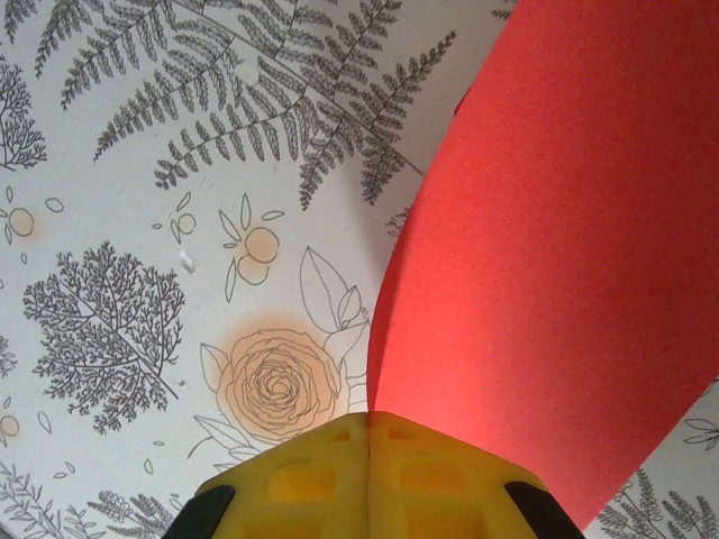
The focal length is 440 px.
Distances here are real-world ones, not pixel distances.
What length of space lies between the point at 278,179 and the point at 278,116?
0.018m

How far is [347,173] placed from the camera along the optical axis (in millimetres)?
123

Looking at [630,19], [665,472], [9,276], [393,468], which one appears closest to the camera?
[393,468]

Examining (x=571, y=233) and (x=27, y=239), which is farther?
(x=27, y=239)

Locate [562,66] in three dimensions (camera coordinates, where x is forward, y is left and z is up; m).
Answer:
(0.103, -0.047, 0.048)

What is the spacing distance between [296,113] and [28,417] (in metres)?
0.139

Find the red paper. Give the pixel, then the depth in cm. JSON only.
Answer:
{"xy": [539, 247], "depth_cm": 11.1}

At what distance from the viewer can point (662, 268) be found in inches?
4.22

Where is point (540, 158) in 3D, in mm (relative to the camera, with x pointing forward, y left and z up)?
(107, -44, 27)

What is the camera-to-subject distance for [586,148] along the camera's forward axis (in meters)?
0.105

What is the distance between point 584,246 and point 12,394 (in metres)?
0.188

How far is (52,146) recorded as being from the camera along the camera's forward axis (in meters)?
0.135

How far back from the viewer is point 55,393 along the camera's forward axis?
0.148 meters

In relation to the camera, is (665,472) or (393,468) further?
(665,472)

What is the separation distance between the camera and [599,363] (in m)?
0.113

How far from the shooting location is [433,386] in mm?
121

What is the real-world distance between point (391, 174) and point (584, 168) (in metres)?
0.049

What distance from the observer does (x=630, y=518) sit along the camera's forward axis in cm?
12.5
